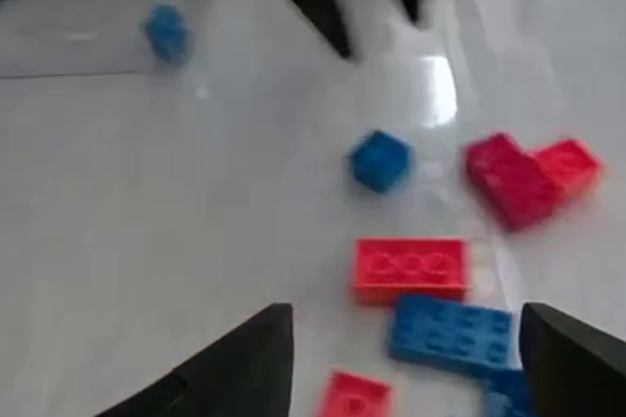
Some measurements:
Question: How far forward, along the gripper's axis, is the blue long brick at pixel x=453, y=333 from the tips of the jaws?
1) 0.016 m
2) 0.148 m
3) 0.071 m
4) 0.034 m
Answer: 2)

Question: Do the fingers need to come up or go down in the wrist cam's view to aim at the blue long brick at pixel x=453, y=333?
1) up
2) down
Answer: 2)

Question: Is the blue long brick at pixel x=453, y=333 right of the gripper or left of it?
1) left
2) right
Answer: 2)

